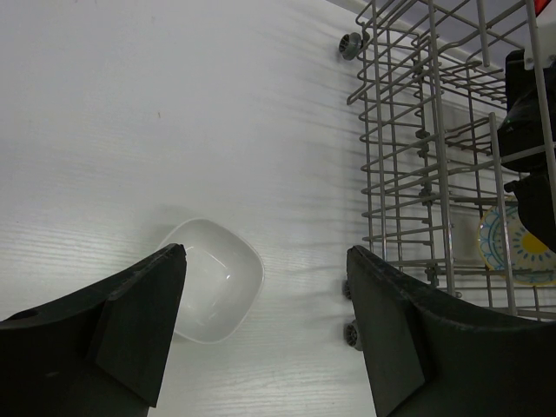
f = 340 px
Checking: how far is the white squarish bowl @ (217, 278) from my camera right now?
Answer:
Estimated at 351 millimeters.
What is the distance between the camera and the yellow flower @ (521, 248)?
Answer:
478 millimeters.
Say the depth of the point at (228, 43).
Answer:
The depth is 413 millimeters.
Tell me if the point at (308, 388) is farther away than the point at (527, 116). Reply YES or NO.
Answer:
YES.
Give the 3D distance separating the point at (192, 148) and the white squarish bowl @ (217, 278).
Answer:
About 142 millimeters apart.
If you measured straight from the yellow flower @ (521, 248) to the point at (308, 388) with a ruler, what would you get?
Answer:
About 359 millimeters.
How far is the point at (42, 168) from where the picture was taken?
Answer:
Looks like 310 millimeters.
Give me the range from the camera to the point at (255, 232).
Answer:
Depth: 384 millimeters.
